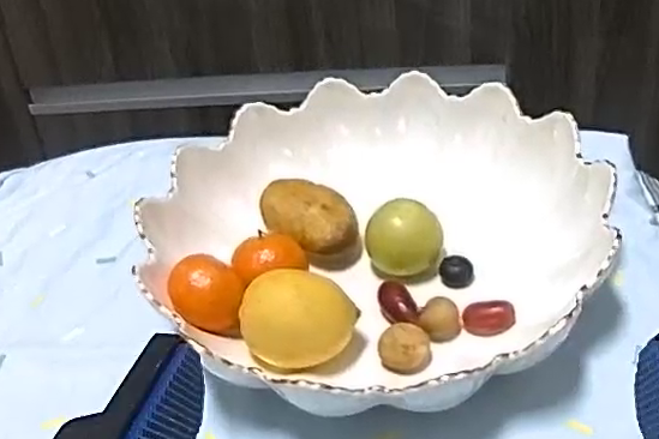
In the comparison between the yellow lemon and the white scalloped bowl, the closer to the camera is the yellow lemon.
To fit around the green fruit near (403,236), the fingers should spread 4.6 centimeters.
